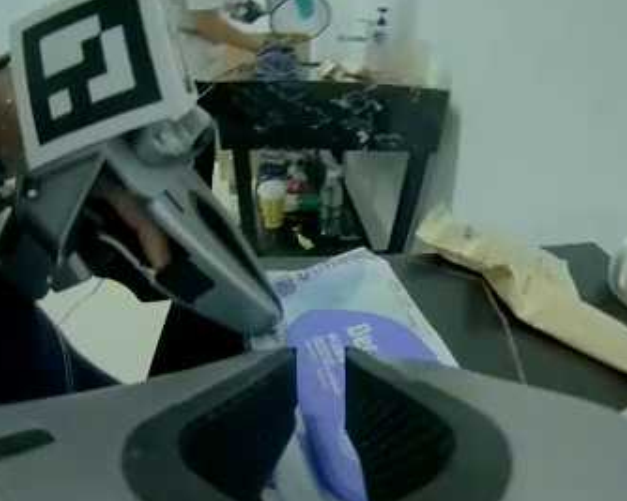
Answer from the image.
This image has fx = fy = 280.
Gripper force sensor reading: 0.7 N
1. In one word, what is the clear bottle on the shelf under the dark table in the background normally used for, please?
Drinking
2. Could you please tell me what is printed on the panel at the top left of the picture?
A black and white square marker
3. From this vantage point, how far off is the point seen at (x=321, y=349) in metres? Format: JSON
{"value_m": 0.15}
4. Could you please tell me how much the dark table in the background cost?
I'm afraid the photo can't show what the table cost, so I can't tell.
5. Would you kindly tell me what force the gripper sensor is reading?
The gripper force sensor is reading 0.7 N.
